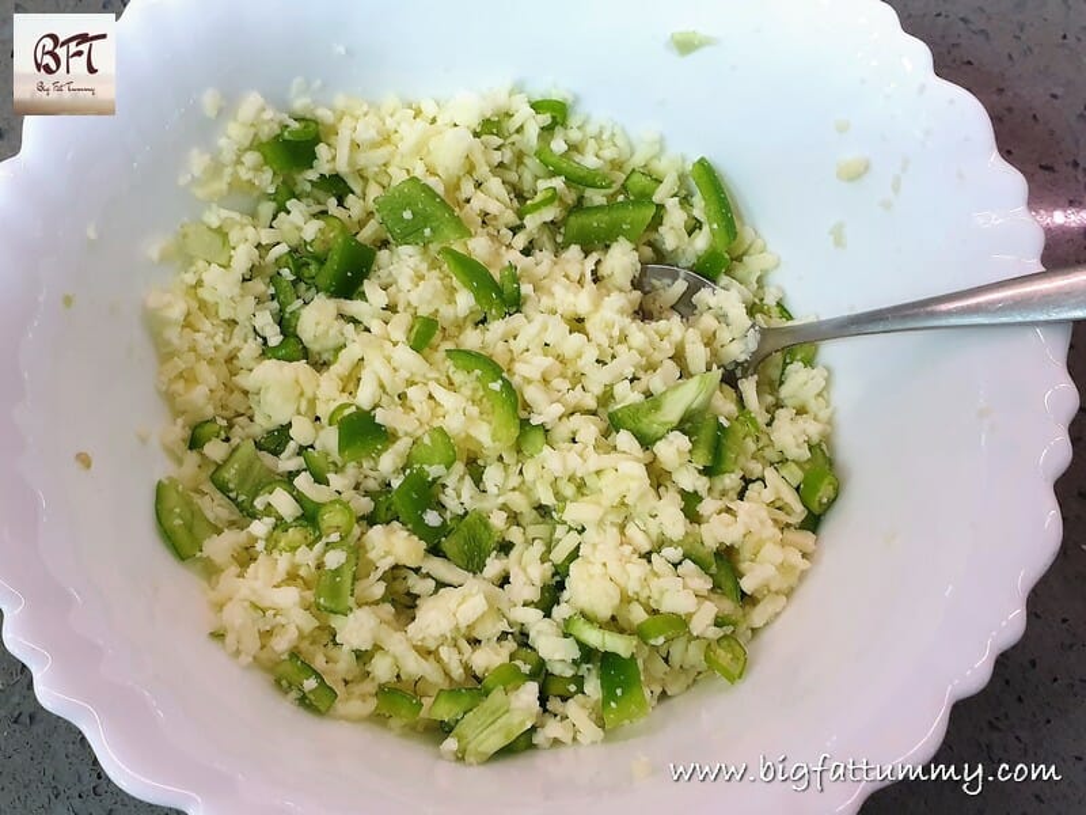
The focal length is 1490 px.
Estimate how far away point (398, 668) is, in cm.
26.8
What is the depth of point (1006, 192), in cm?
27.0
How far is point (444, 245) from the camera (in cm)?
29.8
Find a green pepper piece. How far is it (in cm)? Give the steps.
Location: (665, 408)
Edges: (615, 429), (720, 382)
Apparent size = sqrt((720 - 615)**2 + (429 - 382)**2) = 115 px
Physical size ~ 2.2 cm
Distance = focal length * physical size / apparent size = 1490 * 2.2 / 115 = 28.5 cm
